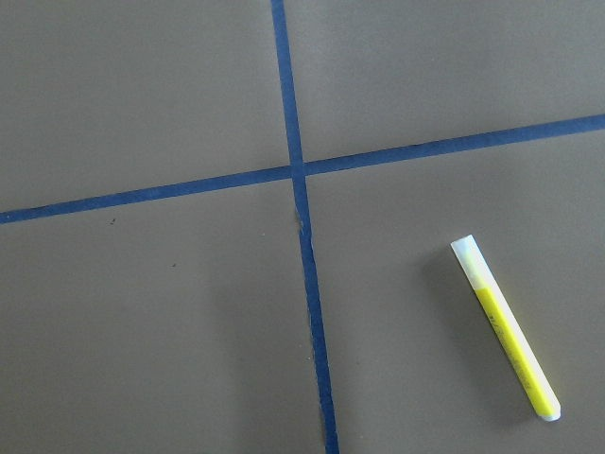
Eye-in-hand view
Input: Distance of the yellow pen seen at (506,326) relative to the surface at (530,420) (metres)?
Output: 0.069
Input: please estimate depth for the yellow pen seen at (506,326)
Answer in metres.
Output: 0.294
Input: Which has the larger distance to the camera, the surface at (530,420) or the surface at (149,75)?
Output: surface at (149,75)
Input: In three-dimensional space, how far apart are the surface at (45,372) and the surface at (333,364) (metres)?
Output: 0.246
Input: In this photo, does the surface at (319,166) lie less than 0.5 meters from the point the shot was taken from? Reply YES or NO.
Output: YES
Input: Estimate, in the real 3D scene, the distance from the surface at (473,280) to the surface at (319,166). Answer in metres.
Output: 0.136
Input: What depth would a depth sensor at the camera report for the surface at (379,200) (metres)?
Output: 0.322
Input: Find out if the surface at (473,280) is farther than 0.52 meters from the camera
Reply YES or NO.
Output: NO
